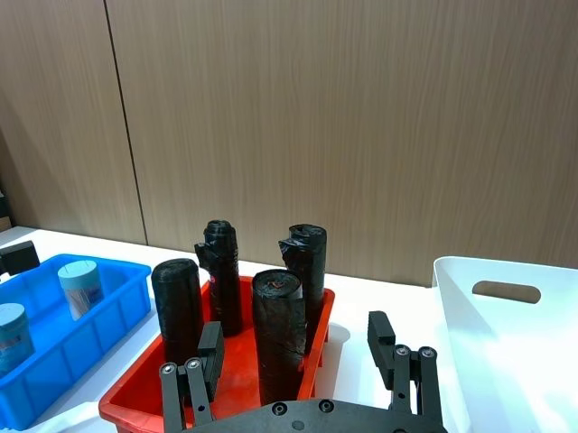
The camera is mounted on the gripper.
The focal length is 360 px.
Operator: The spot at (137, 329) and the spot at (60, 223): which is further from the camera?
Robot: Comparing how far the spot at (137, 329) and the spot at (60, 223) are from the camera, the farther is the spot at (60, 223).
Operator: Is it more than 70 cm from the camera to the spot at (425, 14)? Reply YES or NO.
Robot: NO
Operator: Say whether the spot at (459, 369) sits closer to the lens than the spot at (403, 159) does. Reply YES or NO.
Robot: YES
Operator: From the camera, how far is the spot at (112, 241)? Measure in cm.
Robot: The spot at (112, 241) sits 78.7 cm from the camera.
